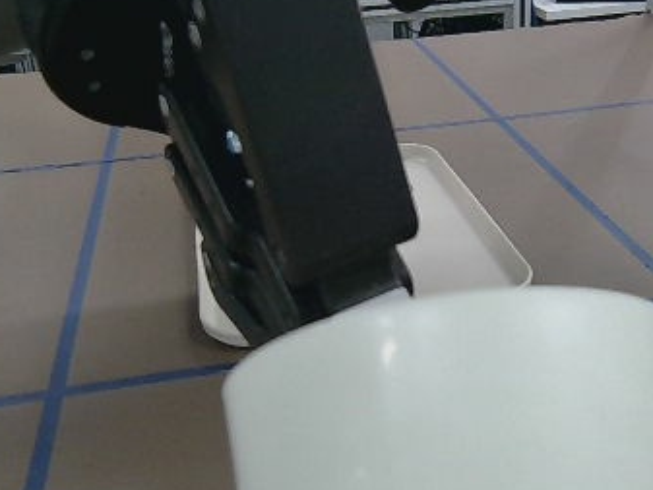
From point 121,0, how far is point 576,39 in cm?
111.5

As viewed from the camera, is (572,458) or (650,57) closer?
(572,458)

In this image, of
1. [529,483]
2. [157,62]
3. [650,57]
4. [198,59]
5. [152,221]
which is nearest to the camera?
[529,483]

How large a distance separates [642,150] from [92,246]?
0.496 metres

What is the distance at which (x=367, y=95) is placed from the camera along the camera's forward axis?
0.579ft

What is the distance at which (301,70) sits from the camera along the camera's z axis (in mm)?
171

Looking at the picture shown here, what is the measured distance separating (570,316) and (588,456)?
0.020 metres

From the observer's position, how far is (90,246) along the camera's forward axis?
720 millimetres

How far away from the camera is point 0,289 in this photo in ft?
2.175

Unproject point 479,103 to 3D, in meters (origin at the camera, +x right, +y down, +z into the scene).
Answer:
(0.170, -0.158, 0.984)

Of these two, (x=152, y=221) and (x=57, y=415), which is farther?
(x=152, y=221)

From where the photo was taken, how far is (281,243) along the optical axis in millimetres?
181

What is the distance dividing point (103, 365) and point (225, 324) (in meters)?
0.077

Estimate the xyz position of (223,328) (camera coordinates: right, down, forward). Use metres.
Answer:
(-0.064, 0.052, 0.574)

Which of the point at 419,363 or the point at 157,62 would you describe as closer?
the point at 419,363

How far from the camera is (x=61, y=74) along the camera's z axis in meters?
0.222

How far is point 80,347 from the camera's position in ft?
1.903

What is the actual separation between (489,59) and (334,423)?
1.080 meters

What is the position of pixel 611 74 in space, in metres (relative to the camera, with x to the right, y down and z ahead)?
(0.343, -0.206, 1.052)

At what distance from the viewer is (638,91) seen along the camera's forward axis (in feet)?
3.217

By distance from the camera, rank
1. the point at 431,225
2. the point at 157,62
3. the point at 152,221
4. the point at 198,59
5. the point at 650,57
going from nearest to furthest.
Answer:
1. the point at 198,59
2. the point at 157,62
3. the point at 431,225
4. the point at 152,221
5. the point at 650,57

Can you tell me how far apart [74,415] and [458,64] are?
766 mm

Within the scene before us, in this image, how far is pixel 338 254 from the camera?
182 mm
